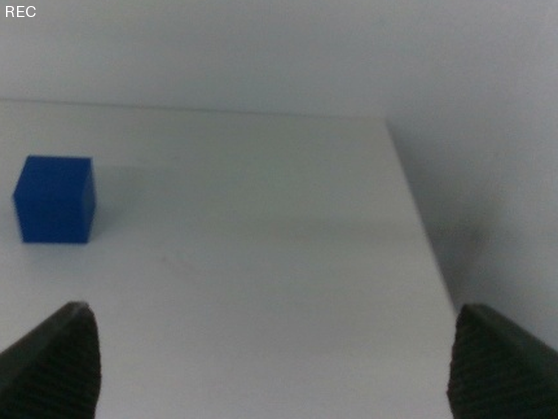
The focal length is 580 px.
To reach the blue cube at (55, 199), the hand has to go left.
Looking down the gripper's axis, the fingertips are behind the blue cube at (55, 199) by 31.8 centimeters.
